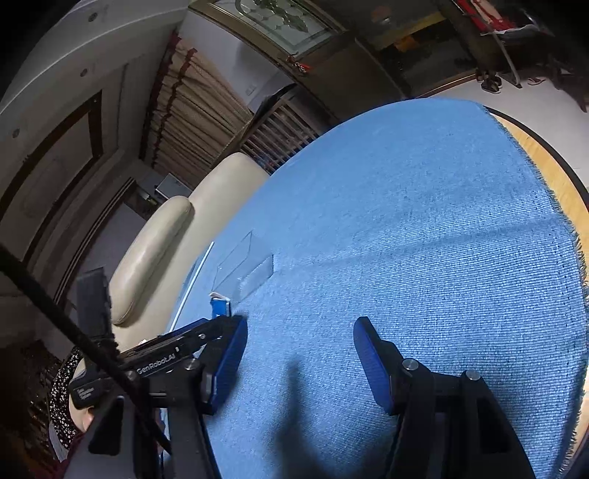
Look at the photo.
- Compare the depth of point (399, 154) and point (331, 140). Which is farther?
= point (331, 140)
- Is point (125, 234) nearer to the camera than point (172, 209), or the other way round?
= point (172, 209)
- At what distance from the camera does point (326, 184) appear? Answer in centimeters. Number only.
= 30.9
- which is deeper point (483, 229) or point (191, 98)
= point (191, 98)
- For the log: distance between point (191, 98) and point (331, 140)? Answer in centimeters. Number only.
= 308.6
